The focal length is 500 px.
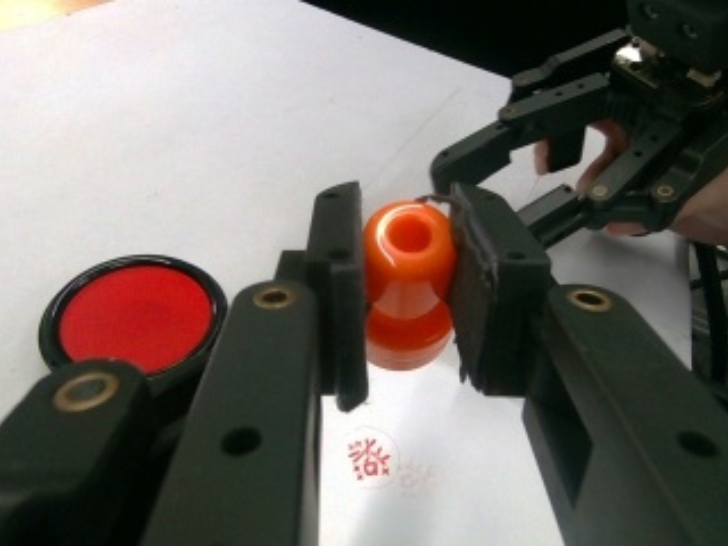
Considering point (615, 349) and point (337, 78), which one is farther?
point (337, 78)

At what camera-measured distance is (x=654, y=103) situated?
0.675ft

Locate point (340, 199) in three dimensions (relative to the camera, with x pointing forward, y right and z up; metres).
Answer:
(0.102, -0.005, 0.015)

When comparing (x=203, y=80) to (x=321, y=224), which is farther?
(x=203, y=80)

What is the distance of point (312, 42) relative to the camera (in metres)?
0.443

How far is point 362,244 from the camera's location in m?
0.091

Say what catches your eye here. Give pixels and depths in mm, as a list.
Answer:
- orange stamp [410, 283]: 97 mm

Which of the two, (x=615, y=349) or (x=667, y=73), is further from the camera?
(x=667, y=73)

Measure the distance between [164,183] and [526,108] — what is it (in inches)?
7.55

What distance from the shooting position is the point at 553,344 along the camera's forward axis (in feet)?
0.240

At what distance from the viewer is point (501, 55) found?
0.571 meters

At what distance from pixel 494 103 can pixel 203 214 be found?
277 millimetres

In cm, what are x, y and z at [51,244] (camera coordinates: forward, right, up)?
(22.8, -14.4, 1.3)

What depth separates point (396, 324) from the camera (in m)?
0.104

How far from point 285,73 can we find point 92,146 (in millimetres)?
165

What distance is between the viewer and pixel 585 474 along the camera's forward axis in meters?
0.063

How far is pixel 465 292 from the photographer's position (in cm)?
9.4

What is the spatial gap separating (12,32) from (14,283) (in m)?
0.252
